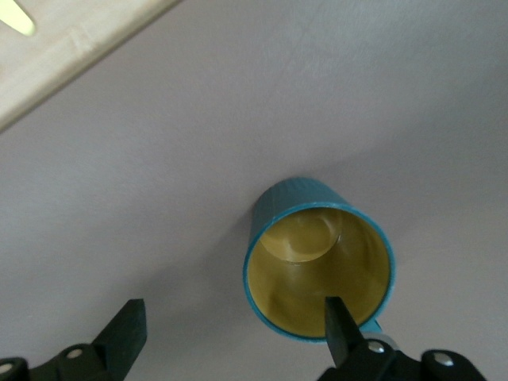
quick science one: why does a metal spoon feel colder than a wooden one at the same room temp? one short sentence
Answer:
Metal conducts heat away from your hand faster than wood does.
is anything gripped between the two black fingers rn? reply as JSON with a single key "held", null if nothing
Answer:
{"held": null}
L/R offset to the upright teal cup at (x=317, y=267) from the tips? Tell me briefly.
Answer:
Around 6.1 centimeters right.
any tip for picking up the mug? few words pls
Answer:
Grip gently, keep it level.
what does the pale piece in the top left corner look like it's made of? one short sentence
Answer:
It looks like light-coloured wood.
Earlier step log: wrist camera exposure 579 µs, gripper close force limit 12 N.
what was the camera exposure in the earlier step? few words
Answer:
579 µs
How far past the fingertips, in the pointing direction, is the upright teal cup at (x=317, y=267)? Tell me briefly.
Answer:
About 7.9 centimeters along the axis.
